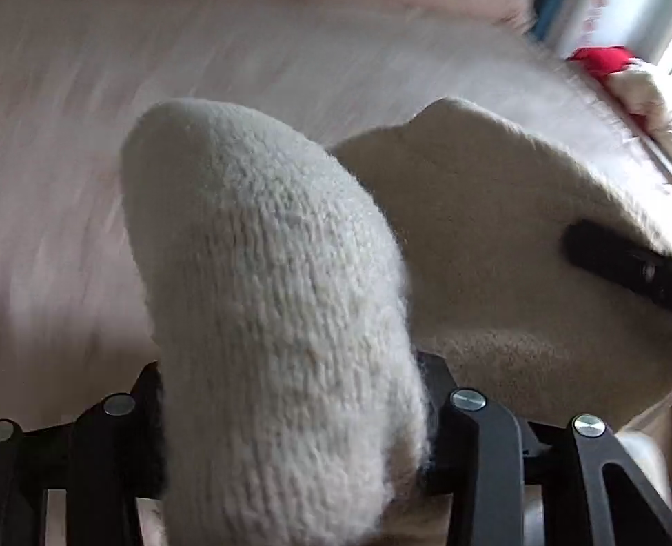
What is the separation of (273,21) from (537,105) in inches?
26.28

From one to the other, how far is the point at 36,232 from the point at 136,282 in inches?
4.59

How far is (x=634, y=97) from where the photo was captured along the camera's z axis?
4.804ft

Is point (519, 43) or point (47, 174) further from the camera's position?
point (519, 43)

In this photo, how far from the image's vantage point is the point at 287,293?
0.265 ft

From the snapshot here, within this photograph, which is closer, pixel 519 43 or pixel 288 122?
pixel 288 122

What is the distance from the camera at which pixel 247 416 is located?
70 mm

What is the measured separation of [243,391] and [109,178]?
0.404 m

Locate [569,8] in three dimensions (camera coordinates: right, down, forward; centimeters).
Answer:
(125.1, -127.7, 162.8)

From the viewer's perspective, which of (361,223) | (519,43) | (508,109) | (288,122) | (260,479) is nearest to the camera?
(260,479)

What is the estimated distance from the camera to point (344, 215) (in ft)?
0.318

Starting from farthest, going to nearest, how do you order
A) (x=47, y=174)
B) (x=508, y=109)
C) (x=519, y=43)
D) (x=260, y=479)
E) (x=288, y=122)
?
(x=519, y=43) → (x=508, y=109) → (x=288, y=122) → (x=47, y=174) → (x=260, y=479)

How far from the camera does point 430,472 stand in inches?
3.03

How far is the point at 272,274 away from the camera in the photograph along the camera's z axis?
8.2 cm

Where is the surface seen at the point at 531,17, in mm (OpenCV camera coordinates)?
(897, -1067, 1476)

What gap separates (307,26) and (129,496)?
89.5 centimetres

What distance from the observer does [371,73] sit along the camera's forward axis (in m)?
0.713

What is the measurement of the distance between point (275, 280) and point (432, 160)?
116mm

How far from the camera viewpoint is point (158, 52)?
1.833 feet

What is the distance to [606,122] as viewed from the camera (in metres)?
1.092

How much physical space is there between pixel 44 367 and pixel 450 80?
2.847 ft

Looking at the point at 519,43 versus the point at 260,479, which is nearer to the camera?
the point at 260,479

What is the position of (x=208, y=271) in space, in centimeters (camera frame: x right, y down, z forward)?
(-2.6, 0.0, 8.5)
